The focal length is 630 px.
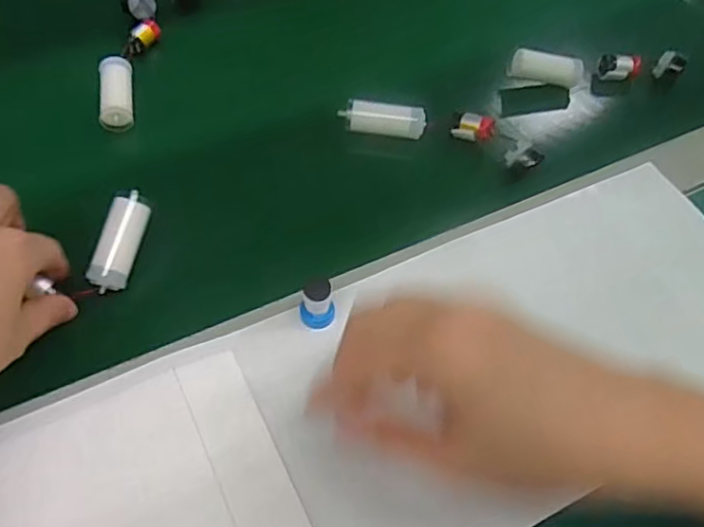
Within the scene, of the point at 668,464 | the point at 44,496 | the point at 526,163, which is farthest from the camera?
the point at 526,163

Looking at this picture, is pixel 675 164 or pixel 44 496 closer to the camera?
pixel 44 496

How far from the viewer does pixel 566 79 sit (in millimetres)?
445

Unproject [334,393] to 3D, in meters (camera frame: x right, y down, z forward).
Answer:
(-0.007, 0.055, 0.264)

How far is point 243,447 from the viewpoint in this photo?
296 millimetres

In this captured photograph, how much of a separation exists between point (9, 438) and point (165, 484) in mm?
77

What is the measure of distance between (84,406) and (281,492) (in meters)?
0.10

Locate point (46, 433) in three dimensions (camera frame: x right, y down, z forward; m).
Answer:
(-0.144, 0.080, 0.295)

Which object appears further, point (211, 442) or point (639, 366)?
point (211, 442)

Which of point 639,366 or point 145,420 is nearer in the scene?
point 639,366

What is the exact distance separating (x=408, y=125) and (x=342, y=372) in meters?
0.21

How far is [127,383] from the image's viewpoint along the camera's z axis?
0.31 metres

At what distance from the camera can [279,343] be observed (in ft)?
1.07

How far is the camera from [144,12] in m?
0.47

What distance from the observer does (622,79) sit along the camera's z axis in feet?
1.51

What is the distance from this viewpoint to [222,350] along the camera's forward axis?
1.060 feet

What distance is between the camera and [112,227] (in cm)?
34.2

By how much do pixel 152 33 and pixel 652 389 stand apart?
1.320ft

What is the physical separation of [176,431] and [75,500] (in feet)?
0.17

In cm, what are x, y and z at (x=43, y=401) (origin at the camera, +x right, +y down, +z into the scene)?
(-15.1, 6.7, 30.5)

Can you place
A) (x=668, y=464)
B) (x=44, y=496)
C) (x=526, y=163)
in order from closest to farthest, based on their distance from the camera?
(x=668, y=464)
(x=44, y=496)
(x=526, y=163)

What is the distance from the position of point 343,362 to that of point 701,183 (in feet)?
0.92

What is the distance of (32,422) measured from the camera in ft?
0.97
